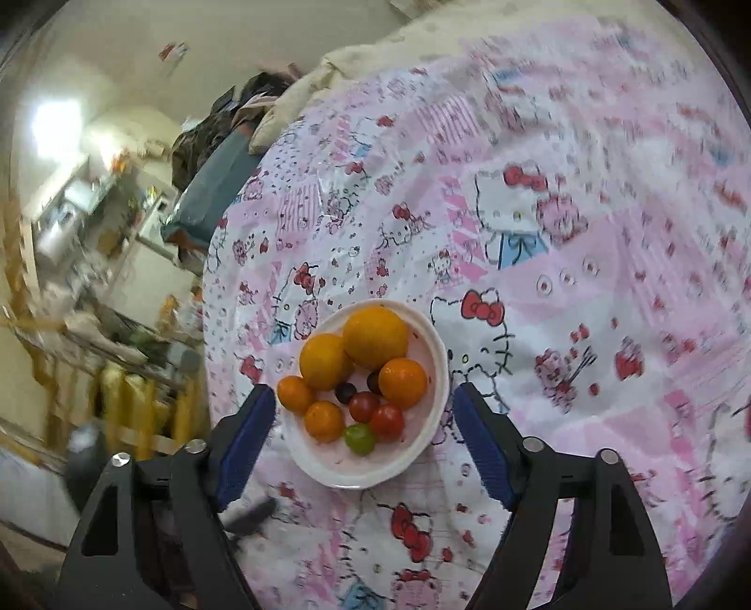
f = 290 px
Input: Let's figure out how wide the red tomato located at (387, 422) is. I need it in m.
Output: 0.029 metres
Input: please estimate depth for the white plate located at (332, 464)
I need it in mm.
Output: 259 millimetres
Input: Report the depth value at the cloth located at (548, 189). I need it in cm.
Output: 22.9 centimetres
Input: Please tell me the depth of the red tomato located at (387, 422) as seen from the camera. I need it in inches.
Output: 9.2 inches
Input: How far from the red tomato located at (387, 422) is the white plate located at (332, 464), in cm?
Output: 8.1 centimetres
